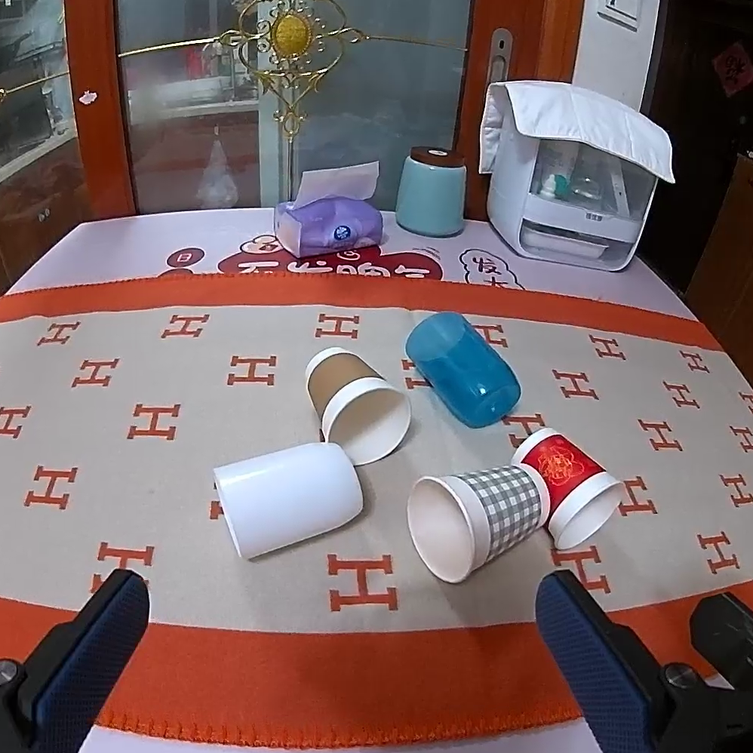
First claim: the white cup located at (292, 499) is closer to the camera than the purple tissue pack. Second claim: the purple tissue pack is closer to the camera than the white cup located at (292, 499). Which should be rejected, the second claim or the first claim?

the second claim

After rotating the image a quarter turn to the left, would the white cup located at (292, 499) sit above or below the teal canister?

below

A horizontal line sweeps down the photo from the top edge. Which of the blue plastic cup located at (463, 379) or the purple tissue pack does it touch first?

the purple tissue pack

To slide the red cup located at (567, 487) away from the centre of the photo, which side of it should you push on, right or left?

left

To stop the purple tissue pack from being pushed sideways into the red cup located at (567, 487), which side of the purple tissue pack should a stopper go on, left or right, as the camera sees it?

right

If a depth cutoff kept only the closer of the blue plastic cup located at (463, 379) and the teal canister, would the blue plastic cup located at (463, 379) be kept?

yes

